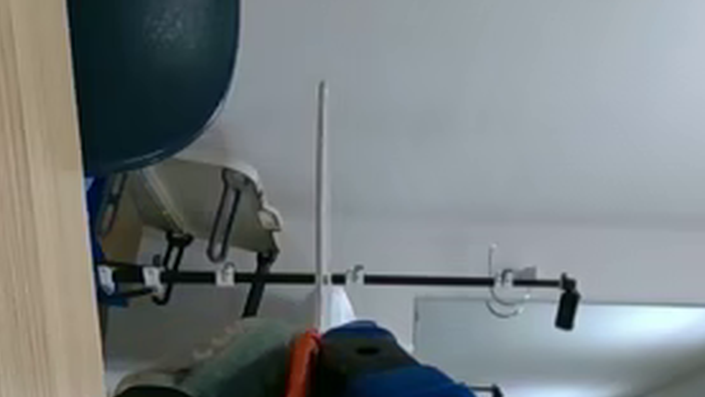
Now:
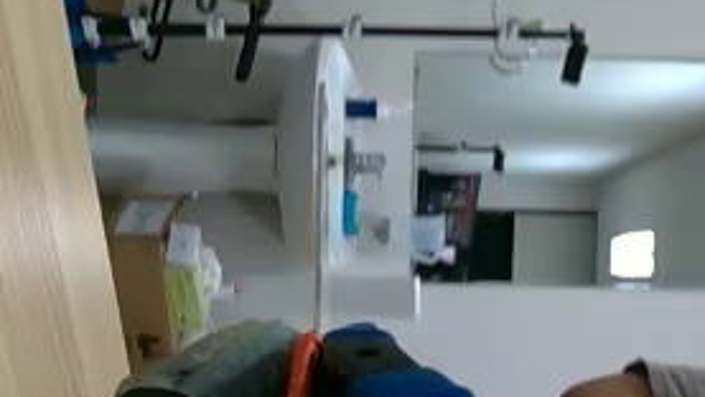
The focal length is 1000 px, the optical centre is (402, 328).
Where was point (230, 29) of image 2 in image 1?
[238, 277]
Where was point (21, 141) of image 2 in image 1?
out of view
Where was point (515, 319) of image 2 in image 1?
out of view
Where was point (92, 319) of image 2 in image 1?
out of view
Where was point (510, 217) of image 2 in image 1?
out of view
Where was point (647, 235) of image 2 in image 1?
out of view
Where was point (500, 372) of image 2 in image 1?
out of view
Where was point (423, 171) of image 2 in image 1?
out of view
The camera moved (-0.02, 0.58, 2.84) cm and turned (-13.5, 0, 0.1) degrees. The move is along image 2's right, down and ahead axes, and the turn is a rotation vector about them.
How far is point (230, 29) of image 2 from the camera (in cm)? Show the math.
Match in image 1: (238, 277)
Lens distortion: small
With the camera's turn undone = (238, 277) rotated by (13.5, 0, -0.1) degrees = (231, 34)
Parallax in y = 34 - 29 = 5 px, too small to triangulate
Depth ≈ 184.8 cm
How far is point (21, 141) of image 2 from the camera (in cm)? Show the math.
Match in image 1: out of view, so can't triangulate
Depth ≈ 45.2 cm
